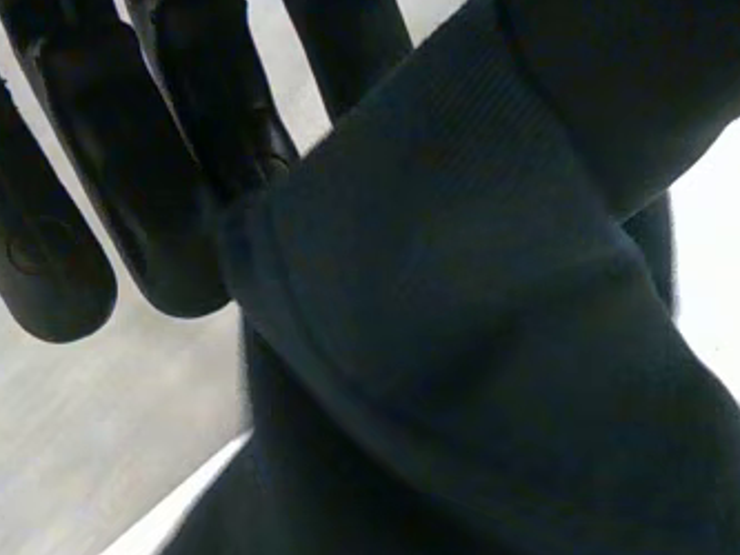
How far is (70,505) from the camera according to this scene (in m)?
0.580

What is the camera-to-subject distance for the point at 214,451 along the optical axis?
2.060 ft

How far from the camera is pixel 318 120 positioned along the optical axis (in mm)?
670

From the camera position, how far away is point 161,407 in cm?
61.0

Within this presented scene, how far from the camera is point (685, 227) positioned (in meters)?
0.510

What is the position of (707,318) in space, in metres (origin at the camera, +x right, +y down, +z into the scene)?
(0.155, 0.020, 0.417)

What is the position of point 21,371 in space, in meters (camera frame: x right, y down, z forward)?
(-0.235, 0.064, 0.566)

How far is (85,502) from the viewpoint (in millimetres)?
585

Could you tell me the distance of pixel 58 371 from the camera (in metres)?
0.577

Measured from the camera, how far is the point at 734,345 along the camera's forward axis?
15.36 inches

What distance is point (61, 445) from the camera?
0.578 m

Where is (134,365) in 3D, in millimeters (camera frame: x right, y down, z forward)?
(-166, 62, 602)
